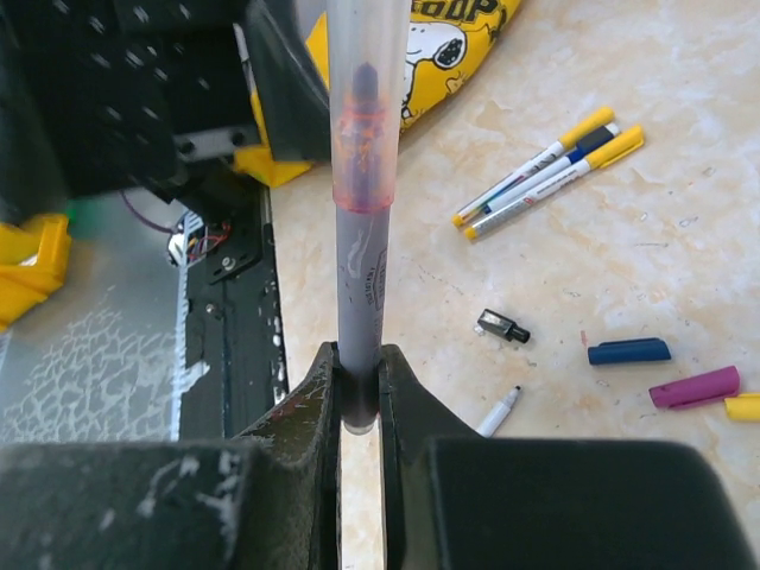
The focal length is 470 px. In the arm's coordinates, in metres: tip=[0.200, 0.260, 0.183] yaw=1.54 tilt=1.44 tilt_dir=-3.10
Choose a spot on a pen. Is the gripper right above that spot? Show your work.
Pen: at (629, 141)
Spot straight below the gripper: (499, 455)
Error right in the image ~ 0.123 m
Error up in the image ~ 0.196 m
Image right, in the arm's axes = (cos(yaw), sin(yaw)) = (cos(1.54), sin(1.54)) = (0.031, 1.000)
Image up, in the arm's axes = (-sin(yaw), cos(yaw)) = (-1.000, 0.031)
Move = error right * image right + error up * image up = 0.123 * (0.031, 1.000) + 0.196 * (-1.000, 0.031) = (-0.192, 0.129) m
Goal = tip + move = (0.200, 0.260) + (-0.192, 0.129) = (0.008, 0.389) m
Distance to move = sqrt((-0.192)**2 + 0.129**2) = 0.231 m
Lined up (within 0.02 m)? 0.231 >= 0.02, so no
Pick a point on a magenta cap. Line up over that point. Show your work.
Magenta cap: at (719, 385)
Spot straight below the gripper: (499, 455)
Error right in the image ~ 0.119 m
Error up in the image ~ 0.021 m
Image right, in the arm's axes = (cos(yaw), sin(yaw)) = (cos(1.54), sin(1.54)) = (0.031, 1.000)
Image up, in the arm's axes = (-sin(yaw), cos(yaw)) = (-1.000, 0.031)
Move = error right * image right + error up * image up = 0.119 * (0.031, 1.000) + 0.021 * (-1.000, 0.031) = (-0.017, 0.120) m
Goal = tip + move = (0.200, 0.260) + (-0.017, 0.120) = (0.183, 0.380) m
Distance to move = sqrt((-0.017)**2 + 0.120**2) = 0.121 m
Already lined up (within 0.02 m)? 0.121 >= 0.02, so no
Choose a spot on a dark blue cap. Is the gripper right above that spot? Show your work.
Dark blue cap: at (639, 349)
Spot straight below the gripper: (499, 455)
Error right in the image ~ 0.090 m
Error up in the image ~ 0.047 m
Image right, in the arm's axes = (cos(yaw), sin(yaw)) = (cos(1.54), sin(1.54)) = (0.031, 1.000)
Image up, in the arm's axes = (-sin(yaw), cos(yaw)) = (-1.000, 0.031)
Move = error right * image right + error up * image up = 0.090 * (0.031, 1.000) + 0.047 * (-1.000, 0.031) = (-0.044, 0.091) m
Goal = tip + move = (0.200, 0.260) + (-0.044, 0.091) = (0.156, 0.351) m
Distance to move = sqrt((-0.044)**2 + 0.091**2) = 0.101 m
Lined up (within 0.02 m)? 0.101 >= 0.02, so no
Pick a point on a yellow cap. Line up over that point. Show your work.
Yellow cap: at (606, 113)
Spot straight below the gripper: (499, 455)
Error right in the image ~ 0.115 m
Error up in the image ~ 0.229 m
Image right, in the arm's axes = (cos(yaw), sin(yaw)) = (cos(1.54), sin(1.54)) = (0.031, 1.000)
Image up, in the arm's axes = (-sin(yaw), cos(yaw)) = (-1.000, 0.031)
Move = error right * image right + error up * image up = 0.115 * (0.031, 1.000) + 0.229 * (-1.000, 0.031) = (-0.225, 0.122) m
Goal = tip + move = (0.200, 0.260) + (-0.225, 0.122) = (-0.025, 0.382) m
Distance to move = sqrt((-0.225)**2 + 0.122**2) = 0.256 m
Already lined up (within 0.02 m)? 0.256 >= 0.02, so no
